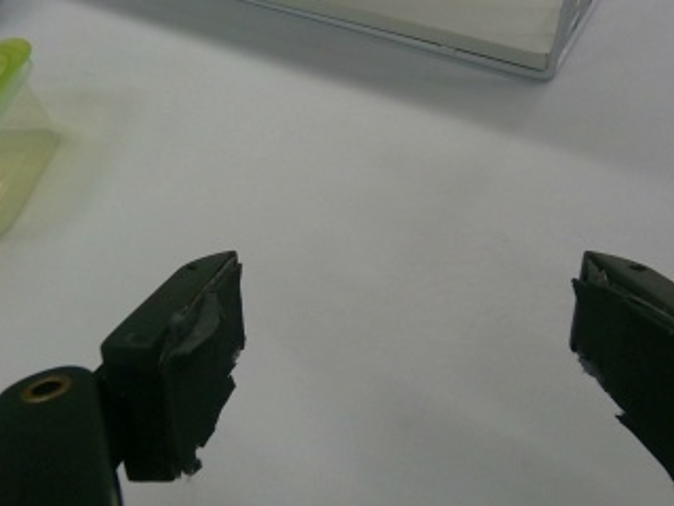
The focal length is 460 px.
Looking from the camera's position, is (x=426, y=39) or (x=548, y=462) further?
(x=426, y=39)

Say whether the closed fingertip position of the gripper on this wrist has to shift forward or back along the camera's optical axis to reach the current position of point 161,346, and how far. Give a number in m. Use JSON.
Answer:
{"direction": "back", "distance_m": 0.045}

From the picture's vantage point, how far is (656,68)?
0.740ft

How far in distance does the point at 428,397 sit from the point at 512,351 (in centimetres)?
3.6

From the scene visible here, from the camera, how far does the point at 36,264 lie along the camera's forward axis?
23.2 centimetres

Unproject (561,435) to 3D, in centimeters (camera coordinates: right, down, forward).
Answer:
(7.6, 6.2, 15.0)

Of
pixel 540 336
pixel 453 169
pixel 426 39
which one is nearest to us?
pixel 540 336

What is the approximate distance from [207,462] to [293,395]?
38 millimetres

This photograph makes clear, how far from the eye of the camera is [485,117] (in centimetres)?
23.0

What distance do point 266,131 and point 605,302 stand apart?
0.678 feet

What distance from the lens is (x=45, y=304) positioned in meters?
0.219

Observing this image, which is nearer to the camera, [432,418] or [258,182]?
[432,418]

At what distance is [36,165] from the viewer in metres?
0.271

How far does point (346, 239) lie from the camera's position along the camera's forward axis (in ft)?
0.682

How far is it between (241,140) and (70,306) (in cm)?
11.6

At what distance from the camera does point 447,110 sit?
23.7 centimetres

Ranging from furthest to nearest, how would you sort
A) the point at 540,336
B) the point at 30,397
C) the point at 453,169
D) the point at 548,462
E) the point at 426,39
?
the point at 426,39
the point at 453,169
the point at 540,336
the point at 548,462
the point at 30,397

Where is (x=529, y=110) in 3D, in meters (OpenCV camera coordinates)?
(0.098, -0.073, 0.227)

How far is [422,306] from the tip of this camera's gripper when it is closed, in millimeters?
76

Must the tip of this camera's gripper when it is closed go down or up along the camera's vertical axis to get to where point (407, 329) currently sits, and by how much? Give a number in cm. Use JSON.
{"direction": "down", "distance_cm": 2.4}

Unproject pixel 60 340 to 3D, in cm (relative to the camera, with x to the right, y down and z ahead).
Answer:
(-12.0, 3.8, 20.7)

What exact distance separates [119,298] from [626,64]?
280mm

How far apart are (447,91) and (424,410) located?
0.167 m

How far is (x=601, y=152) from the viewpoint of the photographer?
206 mm

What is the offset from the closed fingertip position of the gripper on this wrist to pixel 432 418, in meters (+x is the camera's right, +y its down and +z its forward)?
(0.018, 0.053, 0.050)

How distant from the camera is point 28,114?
286 millimetres
